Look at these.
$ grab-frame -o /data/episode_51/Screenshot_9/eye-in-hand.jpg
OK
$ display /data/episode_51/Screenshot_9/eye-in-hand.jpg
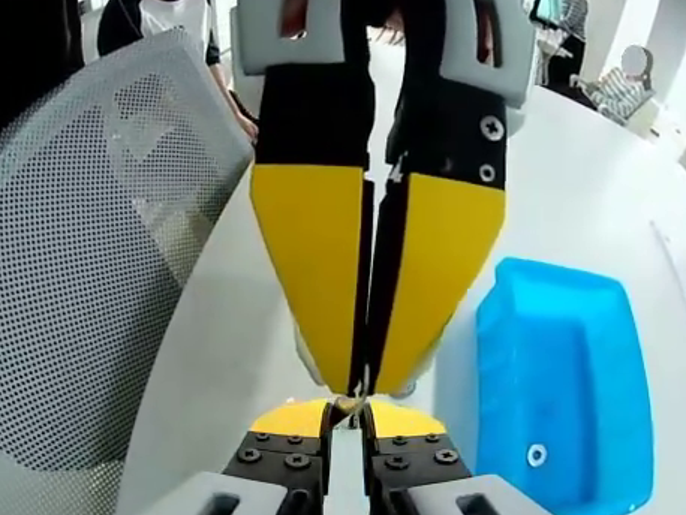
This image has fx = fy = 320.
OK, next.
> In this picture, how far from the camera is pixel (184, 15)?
22.8 in
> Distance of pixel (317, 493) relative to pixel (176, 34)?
12.8 in
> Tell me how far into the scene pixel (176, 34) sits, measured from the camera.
7.9 in
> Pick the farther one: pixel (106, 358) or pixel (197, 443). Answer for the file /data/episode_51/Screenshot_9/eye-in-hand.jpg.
Pixel (106, 358)
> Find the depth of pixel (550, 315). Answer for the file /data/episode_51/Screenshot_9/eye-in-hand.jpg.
7.9 in
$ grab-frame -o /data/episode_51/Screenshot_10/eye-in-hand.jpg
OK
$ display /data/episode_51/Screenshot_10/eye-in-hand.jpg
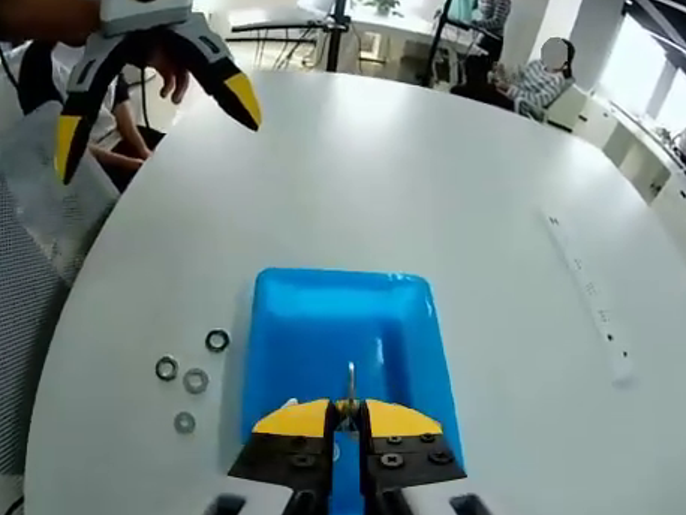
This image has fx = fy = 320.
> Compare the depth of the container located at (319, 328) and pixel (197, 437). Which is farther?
The container located at (319, 328)
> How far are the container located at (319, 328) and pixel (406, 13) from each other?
130.3 in
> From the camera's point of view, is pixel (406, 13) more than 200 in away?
No
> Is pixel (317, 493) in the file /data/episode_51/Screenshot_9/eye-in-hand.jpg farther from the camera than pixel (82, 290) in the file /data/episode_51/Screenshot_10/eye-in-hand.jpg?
No
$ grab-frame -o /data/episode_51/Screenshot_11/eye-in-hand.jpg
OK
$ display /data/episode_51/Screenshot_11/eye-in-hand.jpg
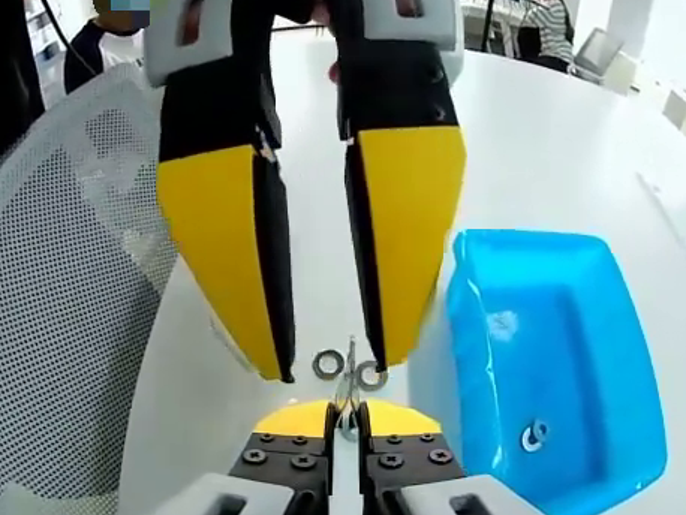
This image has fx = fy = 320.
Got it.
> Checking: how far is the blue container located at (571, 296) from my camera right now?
7.6 in
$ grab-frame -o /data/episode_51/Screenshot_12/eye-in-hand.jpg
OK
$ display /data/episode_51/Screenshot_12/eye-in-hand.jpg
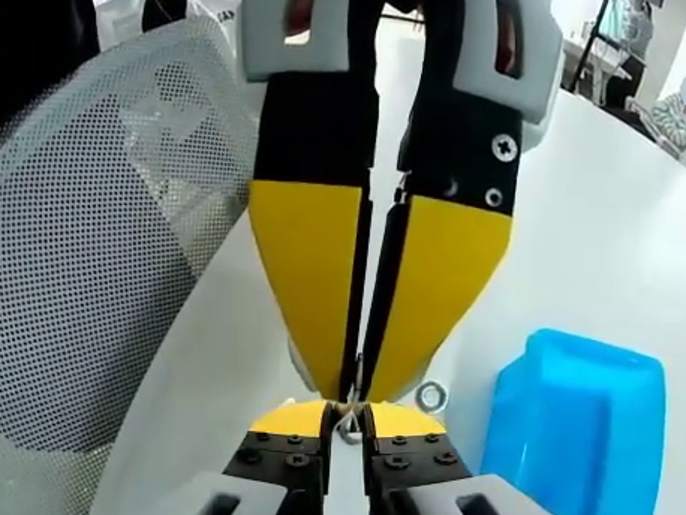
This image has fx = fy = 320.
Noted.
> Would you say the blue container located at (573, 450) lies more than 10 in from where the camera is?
No
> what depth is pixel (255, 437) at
3.0 in
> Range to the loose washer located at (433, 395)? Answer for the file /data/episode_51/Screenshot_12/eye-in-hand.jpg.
6.6 in
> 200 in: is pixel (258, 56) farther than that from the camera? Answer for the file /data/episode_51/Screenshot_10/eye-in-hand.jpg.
No
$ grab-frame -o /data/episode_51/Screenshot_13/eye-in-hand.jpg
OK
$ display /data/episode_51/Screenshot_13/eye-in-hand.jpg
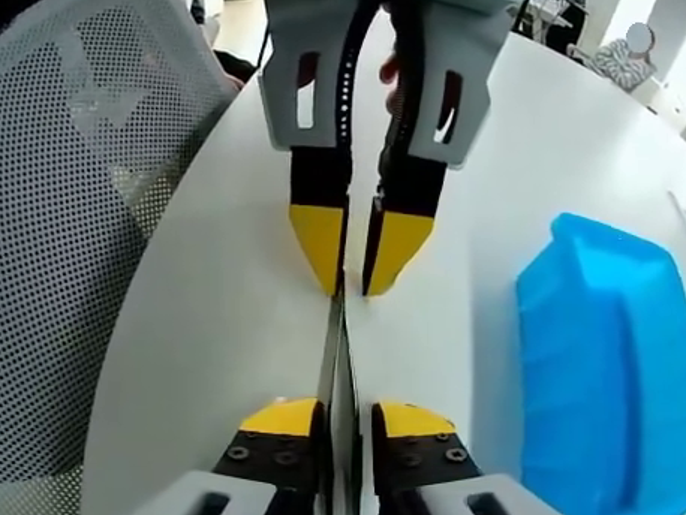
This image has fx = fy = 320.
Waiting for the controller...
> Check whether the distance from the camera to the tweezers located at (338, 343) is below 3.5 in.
No
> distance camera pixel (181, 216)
6.5 in
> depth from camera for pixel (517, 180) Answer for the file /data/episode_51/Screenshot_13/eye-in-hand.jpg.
8.2 in
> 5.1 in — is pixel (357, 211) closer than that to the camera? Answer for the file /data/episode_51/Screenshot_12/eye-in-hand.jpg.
Yes
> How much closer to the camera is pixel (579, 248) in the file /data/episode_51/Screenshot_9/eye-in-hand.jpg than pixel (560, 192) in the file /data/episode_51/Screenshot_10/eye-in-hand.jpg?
8.5 in
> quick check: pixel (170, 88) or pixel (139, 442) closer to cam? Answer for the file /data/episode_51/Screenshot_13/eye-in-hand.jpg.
Pixel (139, 442)
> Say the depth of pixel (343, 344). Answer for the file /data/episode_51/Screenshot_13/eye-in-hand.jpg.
5.4 in
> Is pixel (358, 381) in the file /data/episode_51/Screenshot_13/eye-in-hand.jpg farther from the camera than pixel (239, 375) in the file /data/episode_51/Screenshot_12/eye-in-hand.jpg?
No
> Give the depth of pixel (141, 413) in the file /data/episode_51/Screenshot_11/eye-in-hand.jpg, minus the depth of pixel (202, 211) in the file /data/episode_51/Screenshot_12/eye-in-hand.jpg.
-3.2 in
